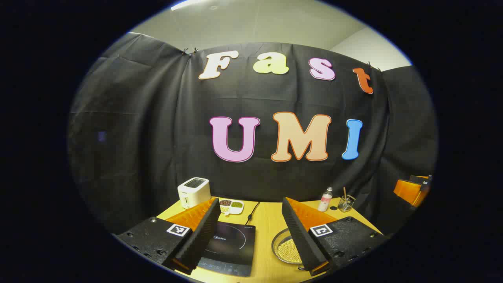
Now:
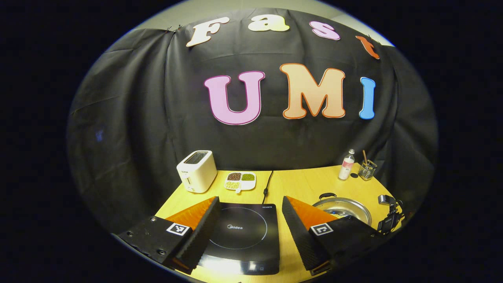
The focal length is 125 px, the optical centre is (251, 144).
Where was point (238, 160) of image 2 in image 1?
[230, 190]
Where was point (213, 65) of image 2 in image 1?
[219, 104]
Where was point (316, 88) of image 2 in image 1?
[302, 135]
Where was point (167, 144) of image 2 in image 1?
[171, 166]
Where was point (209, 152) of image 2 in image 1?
[206, 180]
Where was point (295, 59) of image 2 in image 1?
[287, 107]
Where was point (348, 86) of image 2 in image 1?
[333, 131]
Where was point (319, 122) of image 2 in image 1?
[303, 164]
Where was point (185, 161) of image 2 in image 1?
[185, 184]
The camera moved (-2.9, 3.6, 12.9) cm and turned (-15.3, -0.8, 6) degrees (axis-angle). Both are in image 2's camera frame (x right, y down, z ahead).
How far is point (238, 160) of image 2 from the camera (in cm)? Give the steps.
Match in image 1: (230, 190)
Lens distortion: too large to triangulate
Depth ≈ 70.1 cm
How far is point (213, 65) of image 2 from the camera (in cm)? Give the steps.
Match in image 1: (219, 104)
Lens distortion: too large to triangulate
Depth ≈ 50.5 cm
